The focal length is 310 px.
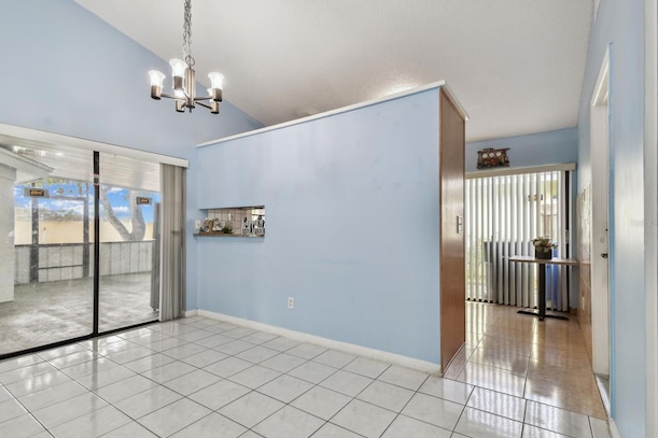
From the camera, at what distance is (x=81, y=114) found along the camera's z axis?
355cm

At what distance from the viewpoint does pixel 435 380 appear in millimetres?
2645

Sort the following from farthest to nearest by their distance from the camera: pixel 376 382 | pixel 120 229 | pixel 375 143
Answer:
pixel 120 229 → pixel 375 143 → pixel 376 382

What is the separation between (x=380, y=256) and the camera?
3080 millimetres

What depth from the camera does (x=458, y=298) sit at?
3290 millimetres

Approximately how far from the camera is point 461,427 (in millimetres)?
1995

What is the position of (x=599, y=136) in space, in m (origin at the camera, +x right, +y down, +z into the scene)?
(2.34, -0.72, 2.75)

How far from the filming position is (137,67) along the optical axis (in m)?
4.04

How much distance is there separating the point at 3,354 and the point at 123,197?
199 cm

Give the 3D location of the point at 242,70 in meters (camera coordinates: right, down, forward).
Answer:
(-1.22, -2.11, 4.43)

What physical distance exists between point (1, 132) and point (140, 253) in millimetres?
1901

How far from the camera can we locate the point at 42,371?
2766 millimetres

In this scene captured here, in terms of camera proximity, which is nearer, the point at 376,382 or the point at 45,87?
the point at 376,382

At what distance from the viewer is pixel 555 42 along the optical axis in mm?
3162

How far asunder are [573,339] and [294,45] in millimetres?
4770

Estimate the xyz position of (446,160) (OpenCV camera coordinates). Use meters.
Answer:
(1.10, -0.54, 2.95)

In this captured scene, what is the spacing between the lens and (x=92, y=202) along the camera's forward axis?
3.75 metres

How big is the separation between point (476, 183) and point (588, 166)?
2.37 m

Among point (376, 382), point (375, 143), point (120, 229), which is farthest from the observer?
point (120, 229)

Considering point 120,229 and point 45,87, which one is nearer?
point 45,87

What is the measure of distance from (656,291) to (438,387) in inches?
70.0

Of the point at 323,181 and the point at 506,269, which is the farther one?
the point at 506,269

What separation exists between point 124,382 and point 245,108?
4303 millimetres
